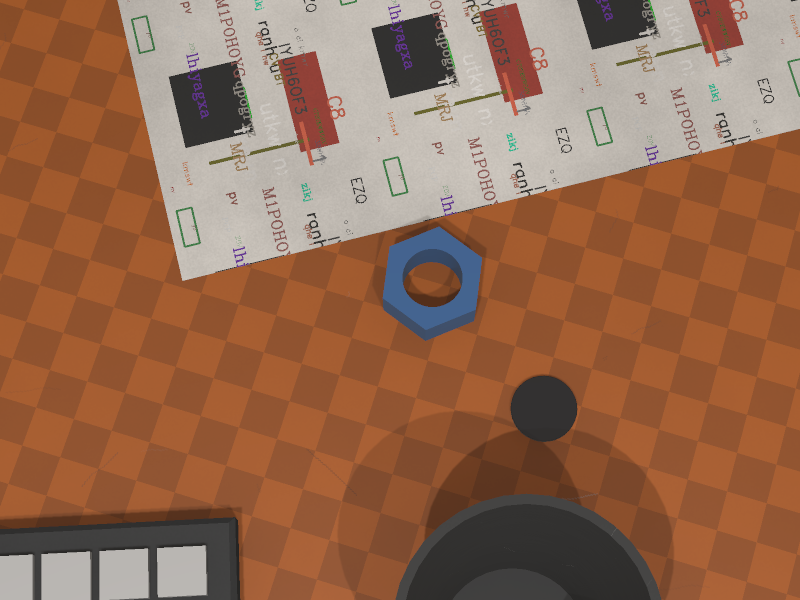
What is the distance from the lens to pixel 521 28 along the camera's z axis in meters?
0.618

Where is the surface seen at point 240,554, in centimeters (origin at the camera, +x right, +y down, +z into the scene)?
(-5.4, 8.6, 57.2)

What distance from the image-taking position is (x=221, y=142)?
60.8cm

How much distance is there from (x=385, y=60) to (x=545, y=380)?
13.2 centimetres

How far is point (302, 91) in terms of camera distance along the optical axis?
61.3cm

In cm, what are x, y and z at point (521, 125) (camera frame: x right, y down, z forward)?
(4.4, -6.3, 60.9)

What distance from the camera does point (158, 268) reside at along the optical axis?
59.7 cm

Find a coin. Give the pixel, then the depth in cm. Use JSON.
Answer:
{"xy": [543, 408], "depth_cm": 58.2}

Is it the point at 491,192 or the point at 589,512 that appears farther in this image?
the point at 491,192

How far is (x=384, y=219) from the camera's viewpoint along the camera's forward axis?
0.601m

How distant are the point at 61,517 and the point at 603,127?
0.235 meters

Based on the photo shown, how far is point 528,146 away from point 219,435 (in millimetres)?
151

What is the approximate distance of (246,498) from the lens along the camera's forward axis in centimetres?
57.7

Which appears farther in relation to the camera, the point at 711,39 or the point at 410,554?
the point at 711,39

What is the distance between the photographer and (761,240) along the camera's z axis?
0.598 m

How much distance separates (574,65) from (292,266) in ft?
0.416

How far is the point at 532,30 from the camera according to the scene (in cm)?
61.8
